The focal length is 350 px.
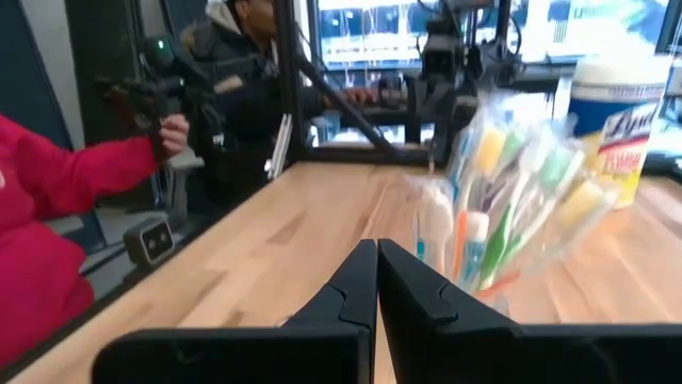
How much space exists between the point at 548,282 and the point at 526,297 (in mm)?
40

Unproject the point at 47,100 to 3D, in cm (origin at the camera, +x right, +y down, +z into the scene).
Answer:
(-151.3, -45.7, 171.5)

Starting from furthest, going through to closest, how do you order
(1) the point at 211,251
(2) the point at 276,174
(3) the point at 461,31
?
(2) the point at 276,174
(3) the point at 461,31
(1) the point at 211,251

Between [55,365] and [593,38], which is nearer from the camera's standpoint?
[55,365]

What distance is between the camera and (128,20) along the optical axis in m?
2.147

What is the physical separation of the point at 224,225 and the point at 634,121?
59.1 cm

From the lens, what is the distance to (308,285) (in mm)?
379

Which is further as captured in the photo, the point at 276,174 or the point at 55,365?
the point at 276,174

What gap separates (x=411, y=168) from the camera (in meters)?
0.724

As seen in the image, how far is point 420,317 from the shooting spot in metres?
0.063

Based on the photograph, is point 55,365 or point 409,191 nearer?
point 55,365

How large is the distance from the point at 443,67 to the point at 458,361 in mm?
554

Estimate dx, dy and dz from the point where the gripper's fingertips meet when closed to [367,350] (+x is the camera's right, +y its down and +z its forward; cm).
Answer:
(-0.8, -0.1, -7.1)

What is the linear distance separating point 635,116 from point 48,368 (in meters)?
0.700

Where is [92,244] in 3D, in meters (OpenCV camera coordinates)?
(-1.542, 0.320, 2.056)

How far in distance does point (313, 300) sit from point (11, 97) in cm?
222.0

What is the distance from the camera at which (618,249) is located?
1.363ft

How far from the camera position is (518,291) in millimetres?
355

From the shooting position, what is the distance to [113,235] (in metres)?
2.245

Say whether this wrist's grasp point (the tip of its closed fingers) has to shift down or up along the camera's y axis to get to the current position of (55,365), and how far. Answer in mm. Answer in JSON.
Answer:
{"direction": "down", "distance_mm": 129}

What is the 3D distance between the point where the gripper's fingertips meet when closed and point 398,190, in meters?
0.515

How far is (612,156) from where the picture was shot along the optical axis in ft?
1.565

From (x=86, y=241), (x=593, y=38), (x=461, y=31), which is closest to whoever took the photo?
(x=461, y=31)

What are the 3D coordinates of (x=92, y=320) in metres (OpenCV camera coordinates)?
(-0.254, 0.128, 0.338)

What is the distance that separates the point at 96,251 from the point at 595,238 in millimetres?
2468

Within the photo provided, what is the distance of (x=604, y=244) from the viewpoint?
1.400ft

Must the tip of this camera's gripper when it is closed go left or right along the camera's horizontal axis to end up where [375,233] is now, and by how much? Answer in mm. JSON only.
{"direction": "right", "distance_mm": 28}
